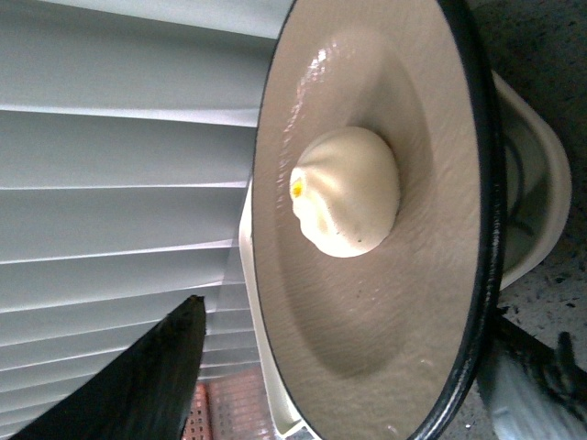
Pixel [155, 354] or pixel [0, 107]: which one is farther away from the camera?
A. pixel [0, 107]
B. pixel [155, 354]
-> A. pixel [0, 107]
Which of pixel [142, 66] and pixel [552, 230] is at the greater distance from the camera?
A. pixel [142, 66]
B. pixel [552, 230]
-> A. pixel [142, 66]
Straight-line distance, pixel [142, 66] to pixel [34, 154]?
A. 37.4cm
B. 54.9cm
C. 17.3cm
D. 25.4cm
-> C. 17.3cm
checking depth order, pixel [163, 285] or pixel [34, 154] nearer the camera?
A. pixel [163, 285]
B. pixel [34, 154]
-> B. pixel [34, 154]
Estimate the distance from the camera to pixel [148, 49].
A. 36.1cm
B. 24.0cm
-> A. 36.1cm
